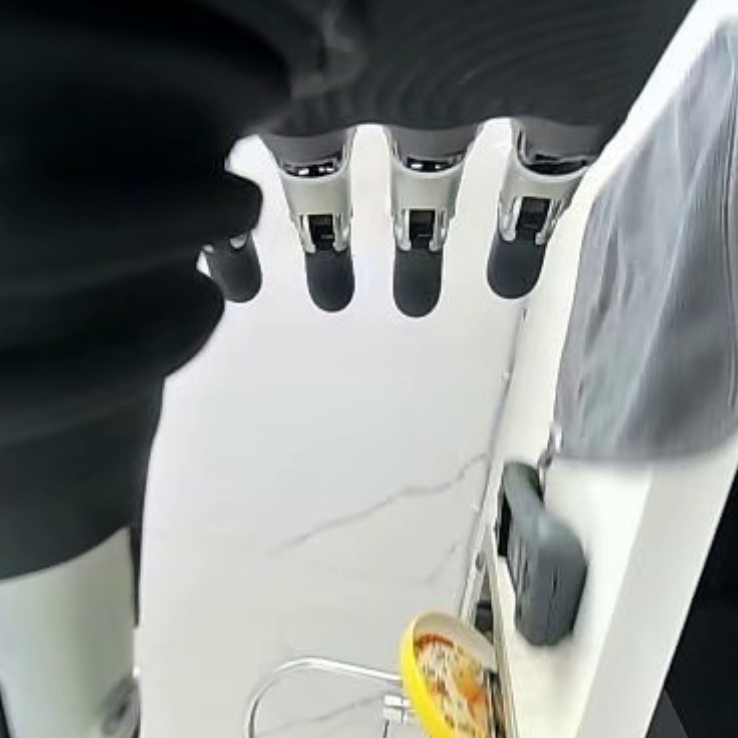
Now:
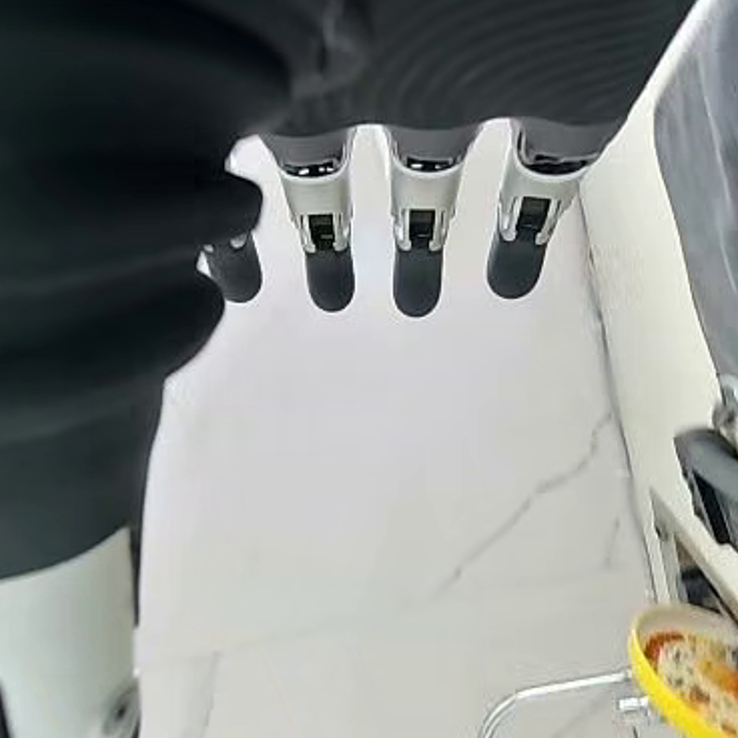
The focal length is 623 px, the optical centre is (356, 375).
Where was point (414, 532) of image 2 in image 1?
[281, 484]
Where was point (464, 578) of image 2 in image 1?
[306, 542]
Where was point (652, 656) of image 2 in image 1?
[420, 646]
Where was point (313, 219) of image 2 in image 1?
on the gripper
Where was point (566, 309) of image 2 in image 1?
[484, 350]
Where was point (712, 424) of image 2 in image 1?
[536, 463]
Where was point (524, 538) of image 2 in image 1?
[371, 528]
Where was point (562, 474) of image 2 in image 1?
[424, 486]
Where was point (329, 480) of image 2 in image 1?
[229, 409]
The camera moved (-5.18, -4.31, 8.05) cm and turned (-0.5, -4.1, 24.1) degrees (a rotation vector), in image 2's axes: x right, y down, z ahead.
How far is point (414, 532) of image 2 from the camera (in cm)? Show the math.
Match in image 1: (281, 484)
Lens distortion: small
Without the rotation = (281, 484) rotated by (0.5, 4.1, -24.1) degrees = (374, 490)
Shift in y = 490 - 532 = -42 px
Pixels from centre = 490 - 375 = 115 px
Depth = (focal length * move down - pixels from centre * move ahead) / shift = (623 * (-4.31) - 115 * 8.05) / (-42) = (-2685.13 - 925.75) / (-42) = -3610.88 / (-42) = 86.0 cm
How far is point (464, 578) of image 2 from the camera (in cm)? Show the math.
Match in image 1: (306, 542)
Lens distortion: small
Without the rotation = (306, 542) rotated by (0.5, 4.1, -24.1) degrees = (421, 533)
Shift in y = 533 - 578 = -45 px
Pixels from centre = 533 - 375 = 158 px
Depth = (focal length * move down - pixels from centre * move ahead) / shift = (623 * (-4.31) - 158 * 8.05) / (-45) = (-2685.13 - 1271.9) / (-45) = -3957.03 / (-45) = 87.9 cm
